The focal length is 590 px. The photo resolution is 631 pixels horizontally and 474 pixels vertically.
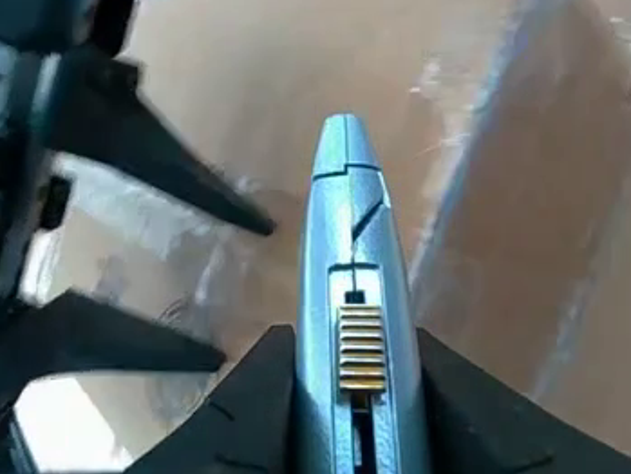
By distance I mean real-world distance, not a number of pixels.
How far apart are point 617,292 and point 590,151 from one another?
1.90 inches

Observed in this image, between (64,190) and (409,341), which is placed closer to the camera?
(409,341)

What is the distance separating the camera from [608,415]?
0.195 meters

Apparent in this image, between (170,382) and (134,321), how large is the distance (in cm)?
3.4

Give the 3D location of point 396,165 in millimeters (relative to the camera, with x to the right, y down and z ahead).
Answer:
(23, -20, 167)

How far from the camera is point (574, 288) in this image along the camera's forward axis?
20.8 centimetres

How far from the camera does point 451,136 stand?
0.519 feet

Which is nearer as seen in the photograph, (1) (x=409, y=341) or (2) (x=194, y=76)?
(1) (x=409, y=341)

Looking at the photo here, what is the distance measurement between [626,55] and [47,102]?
0.189 m

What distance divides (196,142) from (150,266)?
57 millimetres

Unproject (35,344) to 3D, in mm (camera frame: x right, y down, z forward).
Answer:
(-98, 38, 200)

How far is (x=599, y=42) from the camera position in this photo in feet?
0.597

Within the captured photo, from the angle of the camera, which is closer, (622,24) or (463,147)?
(463,147)

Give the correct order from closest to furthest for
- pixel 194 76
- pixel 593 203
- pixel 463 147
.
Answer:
pixel 463 147, pixel 593 203, pixel 194 76

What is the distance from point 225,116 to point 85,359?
0.347ft

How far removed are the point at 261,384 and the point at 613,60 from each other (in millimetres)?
171

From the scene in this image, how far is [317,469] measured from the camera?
0.070 meters

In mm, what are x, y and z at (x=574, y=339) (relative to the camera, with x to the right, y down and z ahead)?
(90, 36, 207)

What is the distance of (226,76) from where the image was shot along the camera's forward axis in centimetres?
23.7

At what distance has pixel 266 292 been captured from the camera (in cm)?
19.8

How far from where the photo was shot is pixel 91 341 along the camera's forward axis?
206 millimetres

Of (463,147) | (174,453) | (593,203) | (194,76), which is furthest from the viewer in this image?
(194,76)

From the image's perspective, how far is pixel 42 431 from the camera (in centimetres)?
51.1
